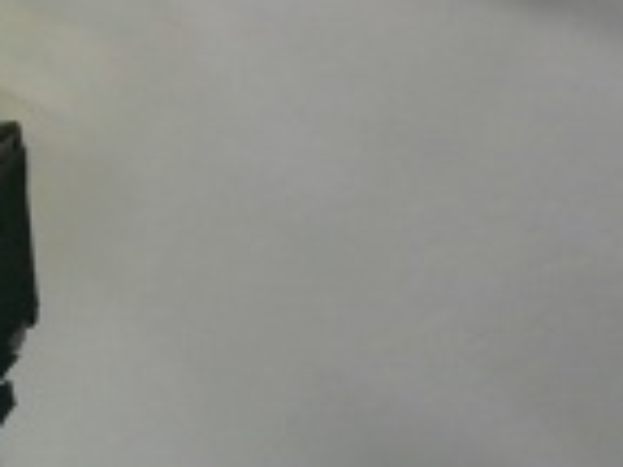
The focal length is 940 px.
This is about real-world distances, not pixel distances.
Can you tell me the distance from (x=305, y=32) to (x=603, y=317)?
0.09 m

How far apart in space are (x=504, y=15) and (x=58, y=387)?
124 mm

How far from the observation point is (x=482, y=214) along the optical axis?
0.19 m

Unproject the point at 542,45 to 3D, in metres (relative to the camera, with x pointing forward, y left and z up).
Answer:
(0.205, -0.051, 0.042)

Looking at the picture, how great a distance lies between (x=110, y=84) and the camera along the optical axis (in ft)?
0.71

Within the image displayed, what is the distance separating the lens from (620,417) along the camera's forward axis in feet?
0.56

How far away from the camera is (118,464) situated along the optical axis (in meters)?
0.18

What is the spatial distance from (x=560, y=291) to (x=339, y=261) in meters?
0.04

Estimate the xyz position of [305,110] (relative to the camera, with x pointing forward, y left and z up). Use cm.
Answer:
(20.6, 0.1, 2.7)

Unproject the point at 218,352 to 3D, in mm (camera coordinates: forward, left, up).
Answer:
(186, 18, -23)

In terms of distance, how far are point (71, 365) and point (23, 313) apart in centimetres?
9.7

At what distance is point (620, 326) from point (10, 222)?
123mm

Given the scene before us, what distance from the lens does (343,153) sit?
0.20m

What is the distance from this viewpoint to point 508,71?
204mm

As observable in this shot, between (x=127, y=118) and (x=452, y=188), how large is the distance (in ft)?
0.24

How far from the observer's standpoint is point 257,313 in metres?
0.19

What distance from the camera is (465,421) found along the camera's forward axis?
0.572ft

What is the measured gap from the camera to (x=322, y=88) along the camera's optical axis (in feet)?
0.68
